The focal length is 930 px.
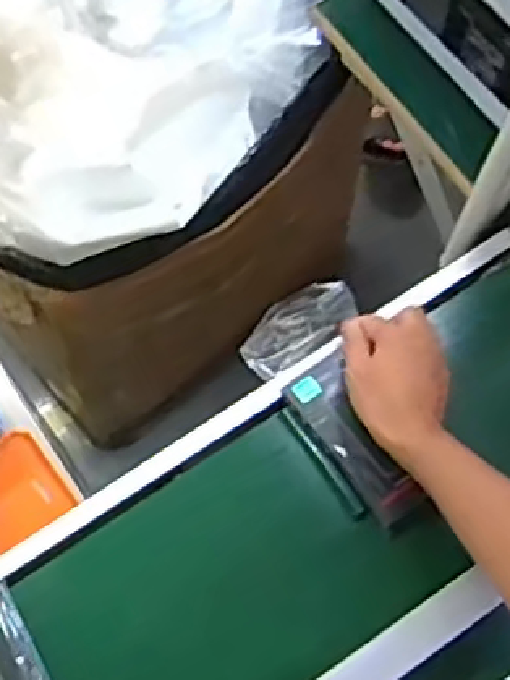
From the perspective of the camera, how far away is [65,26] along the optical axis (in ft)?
3.473

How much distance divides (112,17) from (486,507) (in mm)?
833

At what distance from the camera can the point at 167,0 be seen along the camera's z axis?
3.763ft

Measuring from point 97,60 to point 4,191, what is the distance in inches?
7.29

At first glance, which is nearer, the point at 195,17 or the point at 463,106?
the point at 463,106

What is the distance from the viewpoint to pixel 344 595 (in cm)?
72.3

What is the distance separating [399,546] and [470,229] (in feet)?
1.028

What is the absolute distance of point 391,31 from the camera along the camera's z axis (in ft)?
3.072

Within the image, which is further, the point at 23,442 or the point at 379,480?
the point at 23,442

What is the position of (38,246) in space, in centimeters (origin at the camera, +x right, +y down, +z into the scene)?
(-24.0, -10.2, 103.2)

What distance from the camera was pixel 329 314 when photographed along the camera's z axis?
73.4 cm

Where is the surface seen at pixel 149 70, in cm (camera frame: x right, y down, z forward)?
(-12.3, -31.2, 110.7)

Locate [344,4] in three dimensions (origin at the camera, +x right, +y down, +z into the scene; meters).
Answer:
(0.086, -0.325, 0.938)

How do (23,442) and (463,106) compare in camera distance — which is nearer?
(23,442)

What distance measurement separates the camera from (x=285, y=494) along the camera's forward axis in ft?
2.415

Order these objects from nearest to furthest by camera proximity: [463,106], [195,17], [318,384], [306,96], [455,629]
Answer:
[455,629] → [318,384] → [463,106] → [306,96] → [195,17]

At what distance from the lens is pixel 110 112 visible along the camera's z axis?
109.1 cm

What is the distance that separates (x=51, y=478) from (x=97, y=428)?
685 mm

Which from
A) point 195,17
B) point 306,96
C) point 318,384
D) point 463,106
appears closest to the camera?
point 318,384

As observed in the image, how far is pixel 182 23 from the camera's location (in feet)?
3.773

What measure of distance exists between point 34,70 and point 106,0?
0.573 feet

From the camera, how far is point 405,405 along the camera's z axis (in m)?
0.640

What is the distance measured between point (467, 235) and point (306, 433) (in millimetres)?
271
